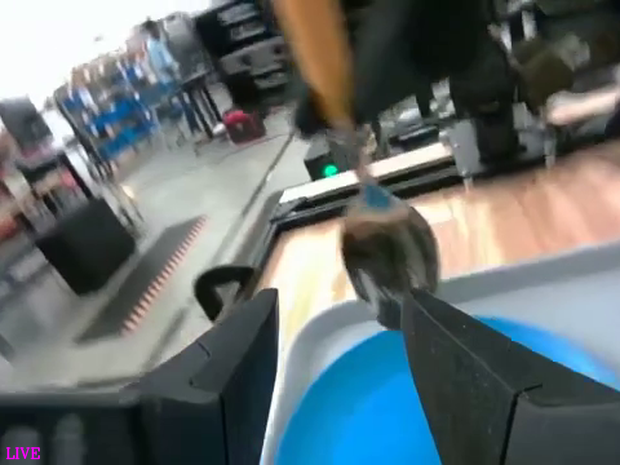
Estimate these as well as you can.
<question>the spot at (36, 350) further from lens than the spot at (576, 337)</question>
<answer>Yes</answer>
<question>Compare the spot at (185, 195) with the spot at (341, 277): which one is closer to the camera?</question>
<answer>spot at (341, 277)</answer>
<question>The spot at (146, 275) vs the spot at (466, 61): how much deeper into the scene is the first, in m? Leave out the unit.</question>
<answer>2.85</answer>
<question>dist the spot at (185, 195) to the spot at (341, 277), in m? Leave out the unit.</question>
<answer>4.05</answer>
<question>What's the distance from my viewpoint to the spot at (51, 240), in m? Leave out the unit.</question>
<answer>2.93</answer>
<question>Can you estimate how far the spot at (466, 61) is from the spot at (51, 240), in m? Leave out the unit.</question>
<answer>3.34</answer>
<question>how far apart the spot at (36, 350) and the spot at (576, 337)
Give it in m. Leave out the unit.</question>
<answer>3.16</answer>
